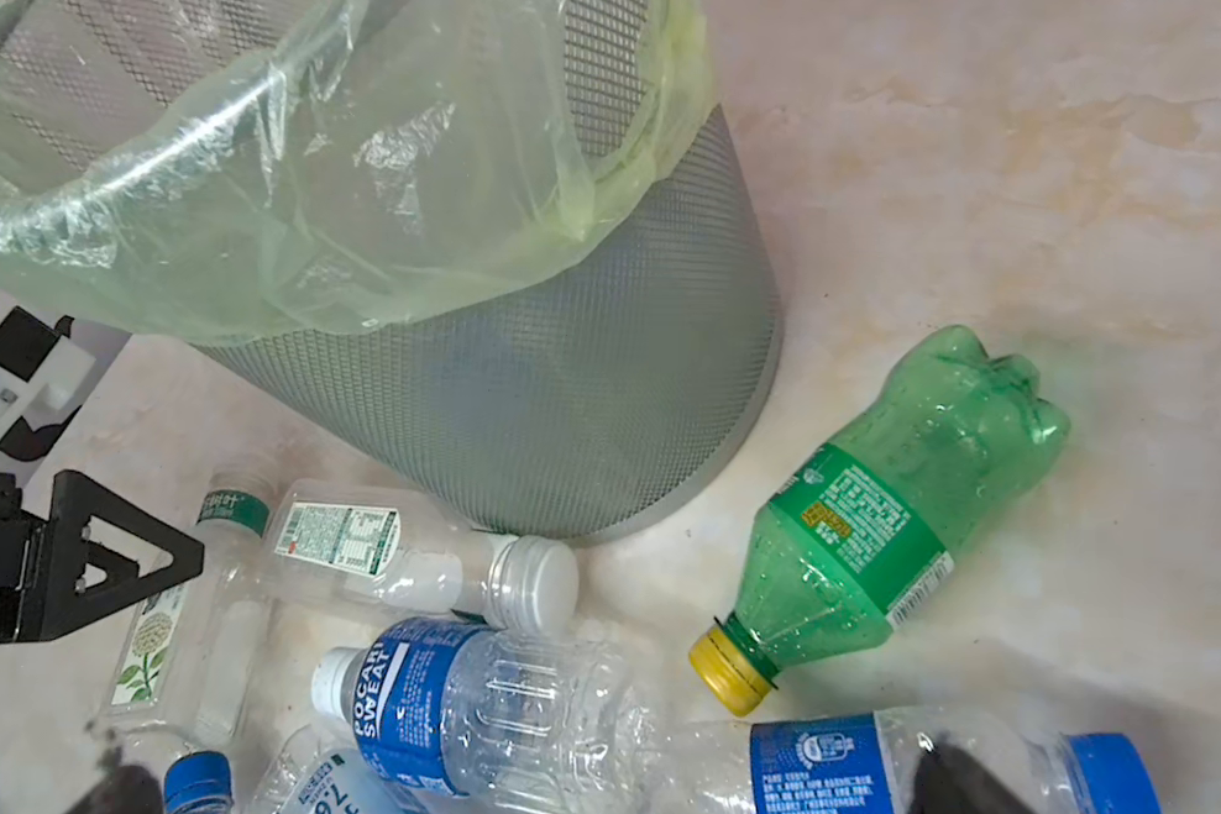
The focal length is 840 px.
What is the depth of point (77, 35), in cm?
34.5
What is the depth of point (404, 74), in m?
0.18
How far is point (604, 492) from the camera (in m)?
0.36
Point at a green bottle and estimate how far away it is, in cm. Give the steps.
Location: (861, 532)
Edges: (712, 689), (1026, 361)
Span in pixels = sqrt((1026 - 712)**2 + (689 - 361)**2) = 454 px
Actual span ~ 15.9 cm
Depth = focal length * actual span / span in pixels = 840 * 15.9 / 454 = 29.4 cm
